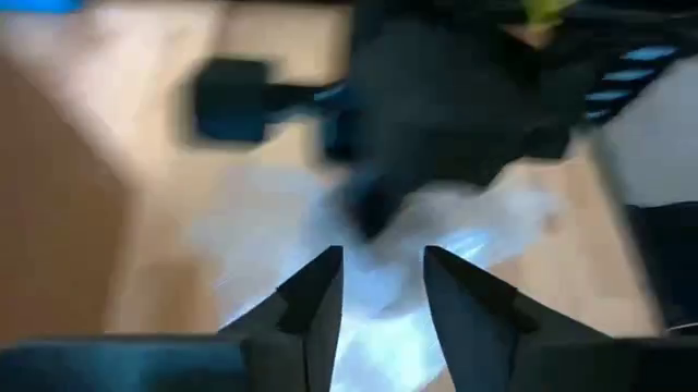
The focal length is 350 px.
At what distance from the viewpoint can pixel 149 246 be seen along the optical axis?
297 mm

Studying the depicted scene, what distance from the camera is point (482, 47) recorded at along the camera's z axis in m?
0.130

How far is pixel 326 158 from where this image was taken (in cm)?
17.6

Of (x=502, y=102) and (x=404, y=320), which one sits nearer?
(x=502, y=102)

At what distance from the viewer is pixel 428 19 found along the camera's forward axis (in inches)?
5.18

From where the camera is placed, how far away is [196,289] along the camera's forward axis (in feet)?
0.933

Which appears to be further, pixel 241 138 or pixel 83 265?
pixel 83 265

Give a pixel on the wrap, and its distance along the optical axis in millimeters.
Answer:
(371, 294), 295 millimeters

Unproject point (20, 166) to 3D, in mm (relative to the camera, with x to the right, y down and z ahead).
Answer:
(-182, -19, 192)

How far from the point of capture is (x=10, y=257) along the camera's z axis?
0.185 m

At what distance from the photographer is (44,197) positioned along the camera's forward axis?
207 millimetres

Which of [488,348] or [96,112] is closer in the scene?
[488,348]

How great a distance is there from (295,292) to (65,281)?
23.0 centimetres

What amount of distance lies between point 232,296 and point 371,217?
148 millimetres

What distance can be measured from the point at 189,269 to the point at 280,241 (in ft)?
0.256

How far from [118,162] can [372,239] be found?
22.0 centimetres

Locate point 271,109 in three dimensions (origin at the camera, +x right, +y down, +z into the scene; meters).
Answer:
(-0.035, -0.040, 0.153)

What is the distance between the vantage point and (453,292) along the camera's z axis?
8.3 cm
